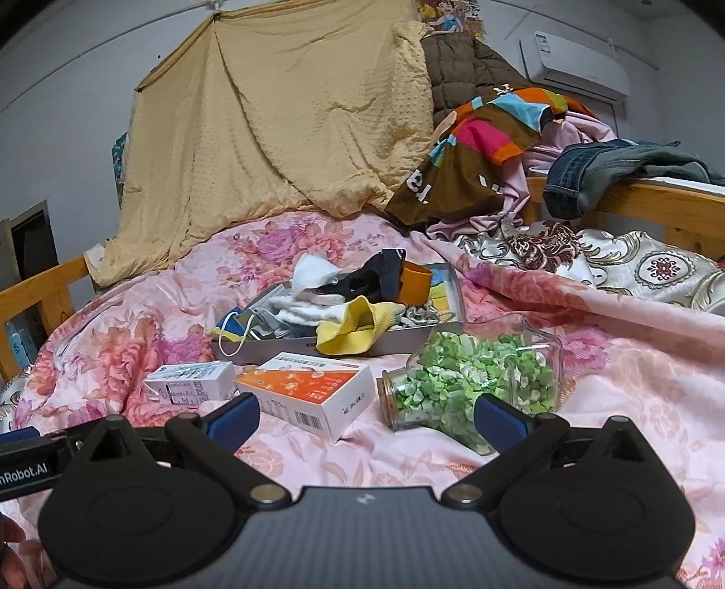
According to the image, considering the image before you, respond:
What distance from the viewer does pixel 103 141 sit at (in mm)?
1022

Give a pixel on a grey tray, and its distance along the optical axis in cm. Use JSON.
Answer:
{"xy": [399, 341], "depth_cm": 38.9}

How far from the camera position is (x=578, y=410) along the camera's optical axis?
9.07 inches

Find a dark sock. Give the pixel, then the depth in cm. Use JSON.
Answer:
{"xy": [367, 279], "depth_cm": 42.3}

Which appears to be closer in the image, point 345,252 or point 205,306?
point 205,306

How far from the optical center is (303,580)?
0.116 feet

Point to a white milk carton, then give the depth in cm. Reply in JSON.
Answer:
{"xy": [190, 383], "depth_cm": 34.0}

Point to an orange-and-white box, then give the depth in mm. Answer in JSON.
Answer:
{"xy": [313, 392], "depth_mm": 291}

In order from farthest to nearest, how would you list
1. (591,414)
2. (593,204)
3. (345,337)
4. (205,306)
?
(205,306) > (593,204) > (345,337) > (591,414)

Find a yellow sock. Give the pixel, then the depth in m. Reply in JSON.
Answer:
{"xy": [354, 329], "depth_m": 0.394}

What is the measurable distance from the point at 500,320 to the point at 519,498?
28.5 centimetres

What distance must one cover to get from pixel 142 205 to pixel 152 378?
3.212ft

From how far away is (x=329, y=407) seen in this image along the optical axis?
27.8 centimetres

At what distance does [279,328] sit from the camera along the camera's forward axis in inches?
17.48

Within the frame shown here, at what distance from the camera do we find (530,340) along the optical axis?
279 millimetres

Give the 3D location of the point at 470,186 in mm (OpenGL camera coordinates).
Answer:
(219, 273, -659)

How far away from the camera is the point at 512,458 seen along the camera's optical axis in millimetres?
67

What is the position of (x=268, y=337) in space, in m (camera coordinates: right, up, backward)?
(-0.136, -0.031, -0.448)

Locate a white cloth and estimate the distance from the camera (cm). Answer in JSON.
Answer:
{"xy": [313, 272], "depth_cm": 44.2}

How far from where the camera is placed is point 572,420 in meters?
0.21

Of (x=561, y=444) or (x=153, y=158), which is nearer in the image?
(x=561, y=444)

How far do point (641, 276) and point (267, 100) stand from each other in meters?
1.24

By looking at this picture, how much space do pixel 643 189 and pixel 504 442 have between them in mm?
509
